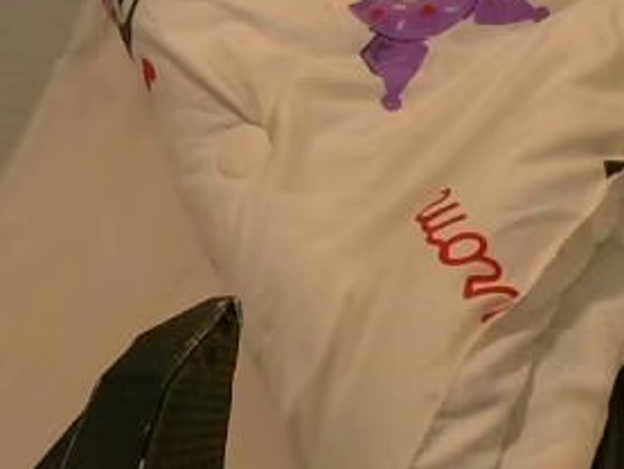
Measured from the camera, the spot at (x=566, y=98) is 48.0 cm away.
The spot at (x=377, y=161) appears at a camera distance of 50.7 cm.
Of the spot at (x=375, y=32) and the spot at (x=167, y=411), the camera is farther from the spot at (x=375, y=32).
